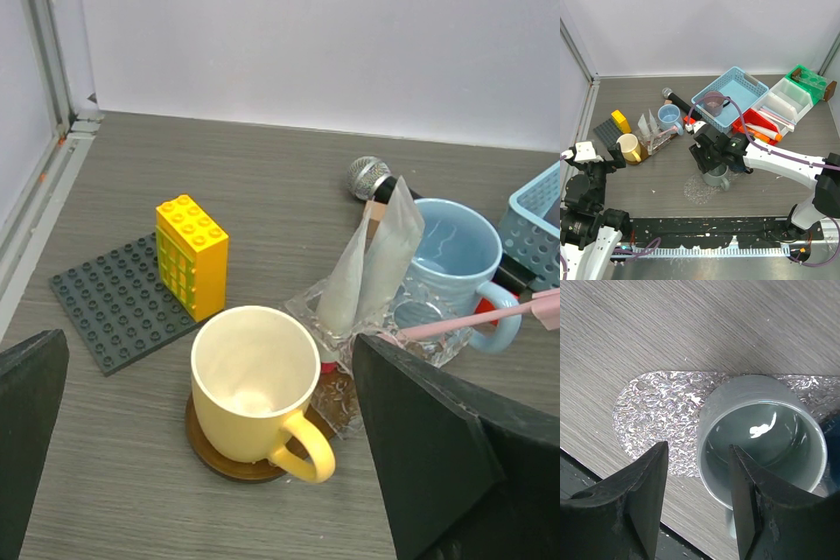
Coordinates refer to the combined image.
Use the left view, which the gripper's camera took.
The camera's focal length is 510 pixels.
How far does the yellow brick near (192,255) sit to either side of the jaws? [centimetres] Return JSON. Use signs: + is right. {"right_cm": -1.6}
sideways move needed to align with the light blue mug near (452,251)? [centimetres] Return JSON. Count right as positive. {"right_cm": 22.0}
What's the horizontal offset of the dark studded plate near (113,306) from the tool tip in this view? [centimetres] Return JSON. Count right as positive. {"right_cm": -9.5}
How far is the pink toothbrush near (492,316) from the end effector fingertips? [centimetres] Return JSON. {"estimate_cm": 25.3}
Please tell me the depth of the light blue mug near (452,251) as seen from the camera. [centimetres] Return JSON. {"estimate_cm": 46.0}
What side-to-side motion aligns the claw with the yellow mug near (253,391)? [centimetres] Return JSON. Count right as positive. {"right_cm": 3.2}
Guess how far the yellow brick near (192,255) is from the lens. [centimetres] Return JSON. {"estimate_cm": 41.0}
